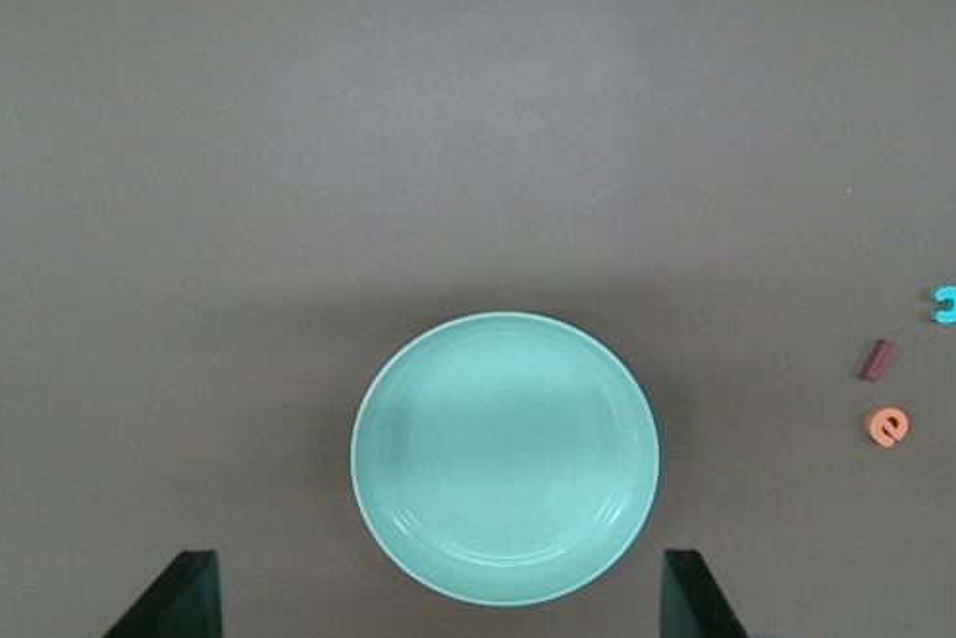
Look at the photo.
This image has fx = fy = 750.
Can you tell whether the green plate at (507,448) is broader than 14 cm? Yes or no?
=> yes
